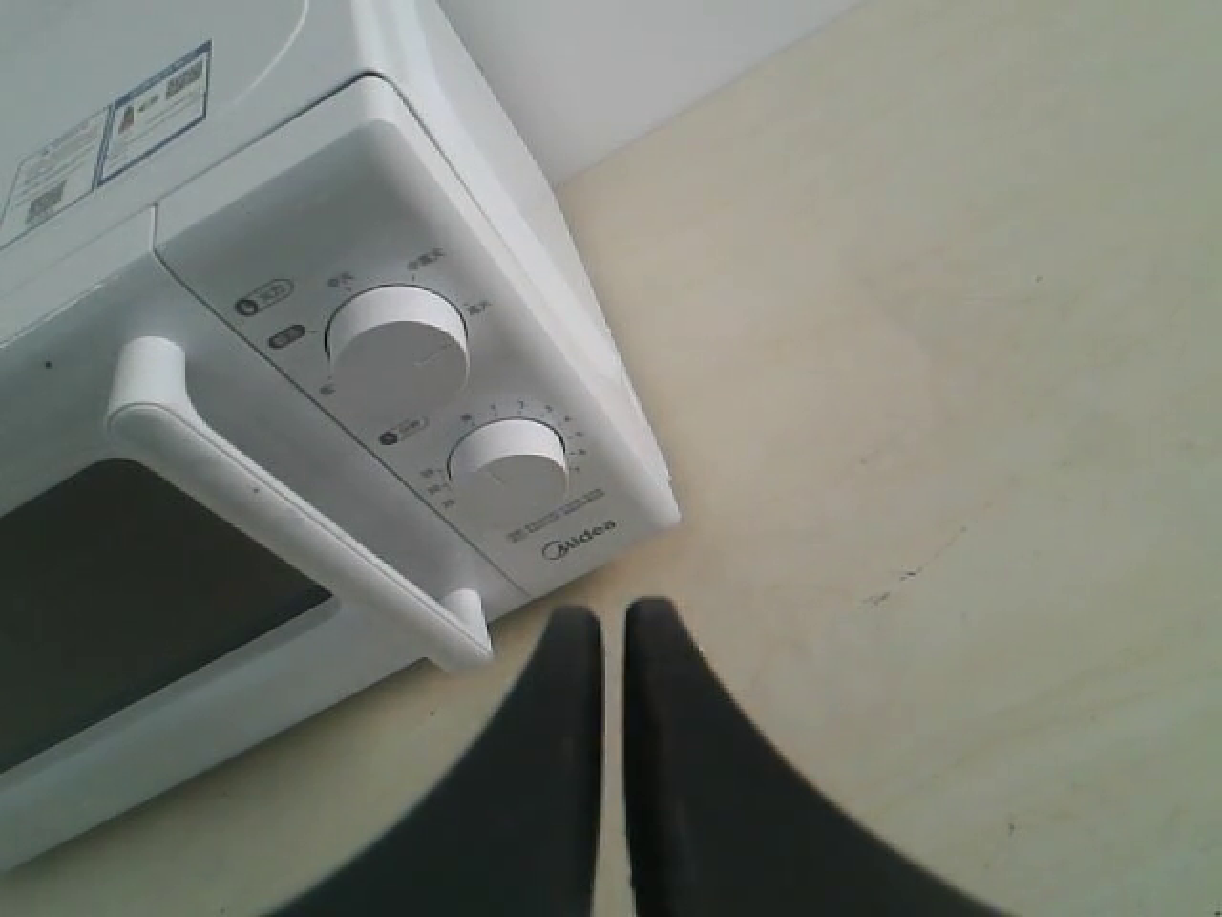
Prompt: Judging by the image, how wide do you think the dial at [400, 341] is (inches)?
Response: I'd put it at 1.7 in.

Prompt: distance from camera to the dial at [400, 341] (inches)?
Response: It's about 11.6 in away.

